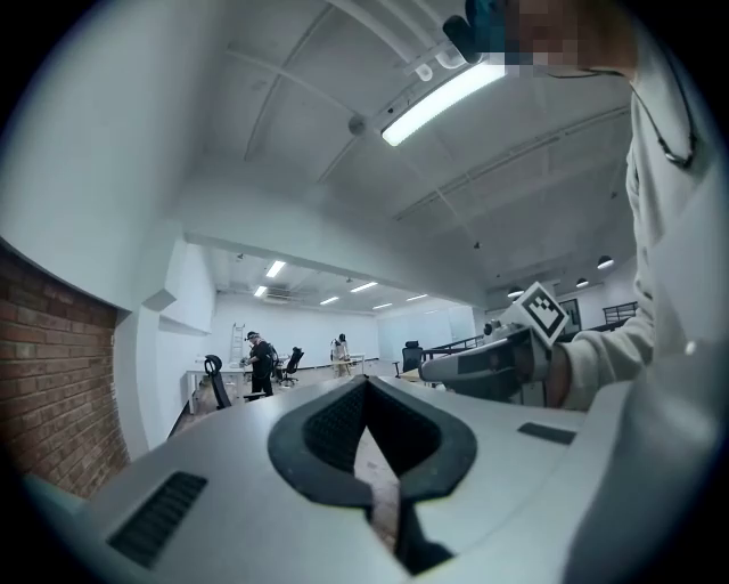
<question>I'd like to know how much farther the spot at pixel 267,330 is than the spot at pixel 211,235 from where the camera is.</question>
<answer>4.77m</answer>
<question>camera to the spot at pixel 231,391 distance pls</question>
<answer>3.48m</answer>
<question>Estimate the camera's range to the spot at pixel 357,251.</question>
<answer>2.33m</answer>
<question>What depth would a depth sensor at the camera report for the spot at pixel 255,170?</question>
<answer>1.51m</answer>
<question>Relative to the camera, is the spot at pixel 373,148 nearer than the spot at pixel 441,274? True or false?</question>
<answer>True</answer>
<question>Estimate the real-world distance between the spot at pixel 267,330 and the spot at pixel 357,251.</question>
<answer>5.48m</answer>
